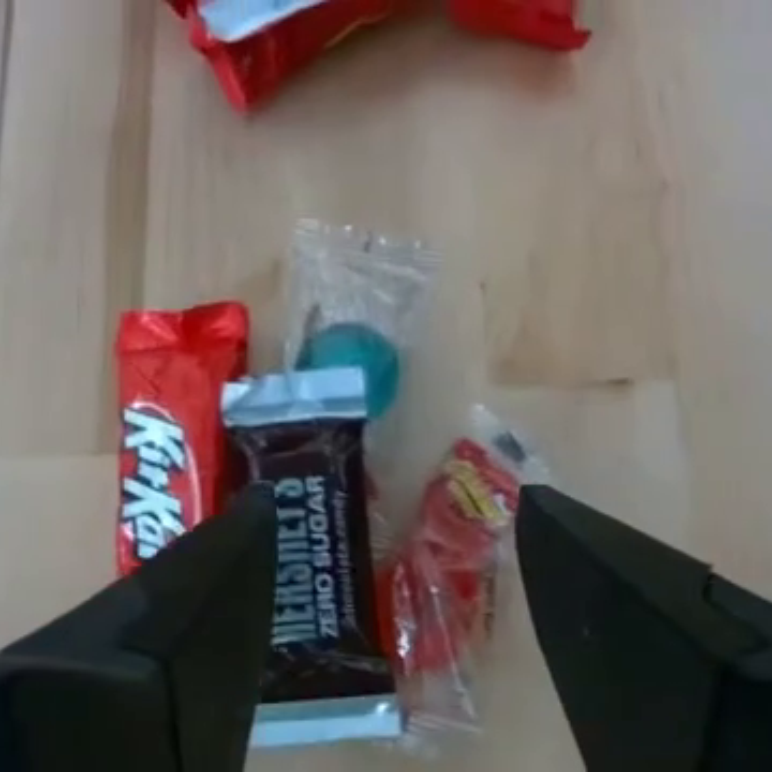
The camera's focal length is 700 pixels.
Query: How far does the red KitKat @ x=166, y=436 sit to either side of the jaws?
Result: 4.9 centimeters to the left to line up with the red KitKat @ x=166, y=436.
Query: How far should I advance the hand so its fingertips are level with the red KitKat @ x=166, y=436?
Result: Around 4.7 centimeters forward.
